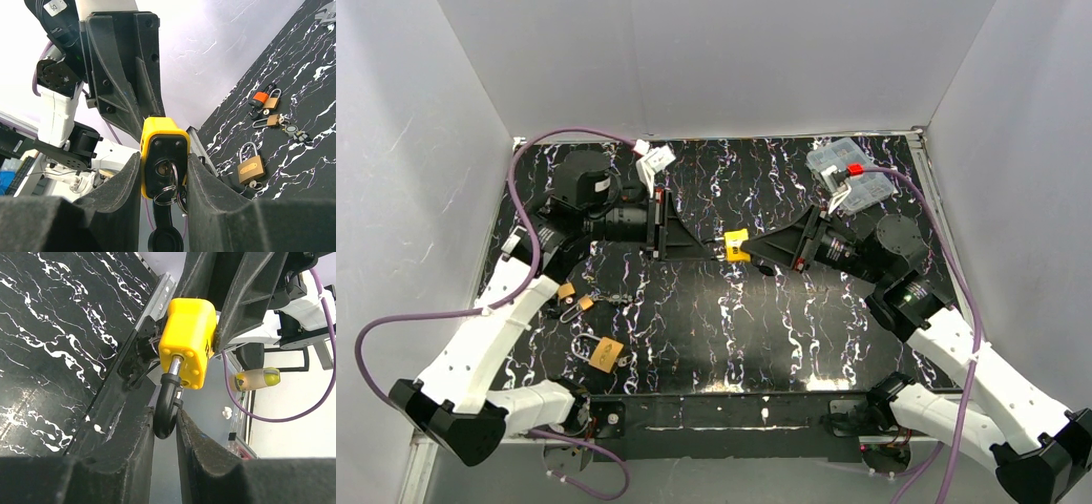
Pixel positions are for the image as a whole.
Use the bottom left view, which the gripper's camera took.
<question>How much farther from the camera is the spot at pixel 255,441 than the spot at pixel 185,345? Tell me briefly.</question>
<answer>by 99.4 inches</answer>
<question>Give an estimate of the distance between the spot at pixel 255,441 and the black shackle seen at 168,393. Tell me briefly.</question>
<answer>Looks like 108.8 inches.</answer>
<question>Which is nearer in depth, the spot at pixel 161,495 or the black shackle seen at 168,393? Answer in a sentence.</question>
<answer>Pretty sure it's the black shackle seen at 168,393.</answer>
<question>At what distance from the camera does the spot at pixel 265,321 appear? Tell me briefly.</question>
<answer>20.9 inches or so.</answer>
<question>What's the z-distance of the spot at pixel 201,268 from the camera? Answer in a sentence.</question>
<answer>It's roughly 7.0 inches from the lens.</answer>
